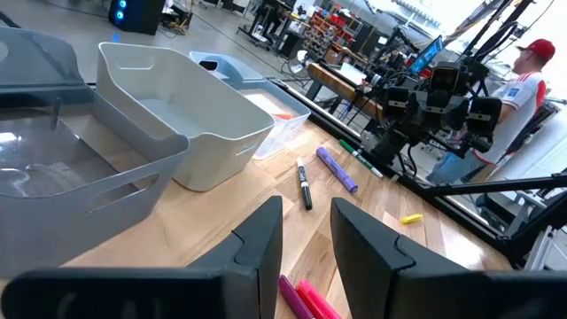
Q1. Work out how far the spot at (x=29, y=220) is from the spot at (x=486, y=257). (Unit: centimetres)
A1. It's about 78.4 cm.

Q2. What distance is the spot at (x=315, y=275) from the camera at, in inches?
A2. Close to 12.6 in.

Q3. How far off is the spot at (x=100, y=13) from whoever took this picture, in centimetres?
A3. Depth: 362.8 cm.

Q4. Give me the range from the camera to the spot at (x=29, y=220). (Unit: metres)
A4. Somewhere near 0.153 m.

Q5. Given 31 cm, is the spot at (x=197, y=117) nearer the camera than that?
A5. No.

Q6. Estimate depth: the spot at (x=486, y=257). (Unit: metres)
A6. Somewhere near 0.637 m.

